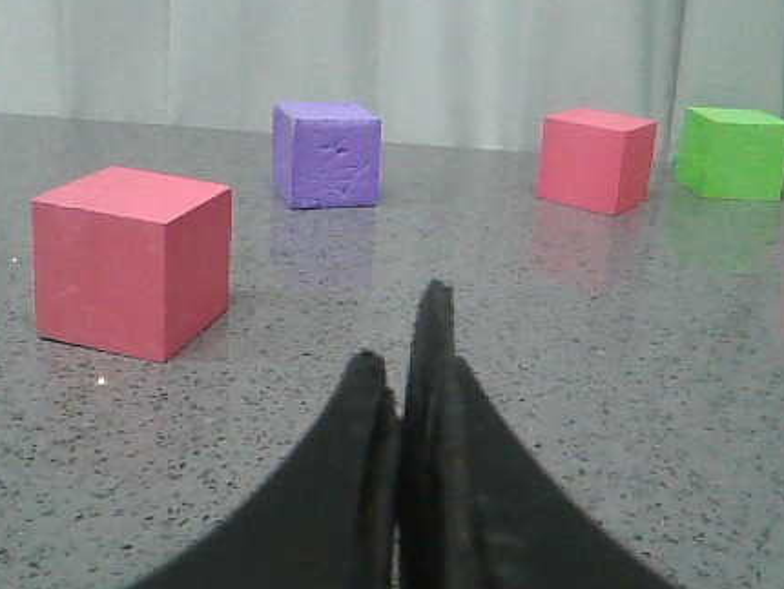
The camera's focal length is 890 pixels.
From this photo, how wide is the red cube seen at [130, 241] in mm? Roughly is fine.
roughly 80 mm
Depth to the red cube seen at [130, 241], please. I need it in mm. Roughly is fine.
roughly 354 mm
